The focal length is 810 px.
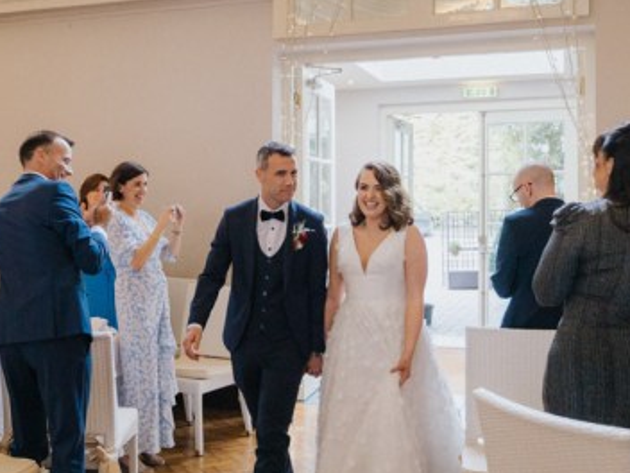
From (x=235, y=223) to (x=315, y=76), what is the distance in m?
2.87

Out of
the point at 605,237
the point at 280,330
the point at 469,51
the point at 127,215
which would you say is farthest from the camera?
the point at 469,51

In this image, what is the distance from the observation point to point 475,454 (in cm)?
329

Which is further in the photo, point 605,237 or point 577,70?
point 577,70

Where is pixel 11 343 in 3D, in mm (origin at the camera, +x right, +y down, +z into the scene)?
(-1137, 399, 2999)

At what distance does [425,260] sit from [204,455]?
7.43 feet

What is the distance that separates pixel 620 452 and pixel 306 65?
438 centimetres

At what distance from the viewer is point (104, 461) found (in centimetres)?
332

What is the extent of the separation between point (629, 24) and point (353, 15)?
1751 mm

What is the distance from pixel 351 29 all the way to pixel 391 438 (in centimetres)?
325

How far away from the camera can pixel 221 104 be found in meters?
5.88

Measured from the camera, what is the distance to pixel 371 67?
7.74 metres

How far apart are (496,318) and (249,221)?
6561 millimetres

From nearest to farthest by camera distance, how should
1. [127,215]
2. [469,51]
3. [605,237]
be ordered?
[605,237], [127,215], [469,51]

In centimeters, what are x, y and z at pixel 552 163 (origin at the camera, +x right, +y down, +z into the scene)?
(253, -78, 876)

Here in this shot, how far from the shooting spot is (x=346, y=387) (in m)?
3.21

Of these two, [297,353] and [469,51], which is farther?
[469,51]

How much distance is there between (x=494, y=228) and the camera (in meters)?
8.75

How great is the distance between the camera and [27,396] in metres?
3.14

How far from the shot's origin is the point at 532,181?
3917mm

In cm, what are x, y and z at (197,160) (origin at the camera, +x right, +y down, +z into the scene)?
(-87, -56, 594)

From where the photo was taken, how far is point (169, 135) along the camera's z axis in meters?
6.03

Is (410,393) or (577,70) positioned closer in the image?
(410,393)
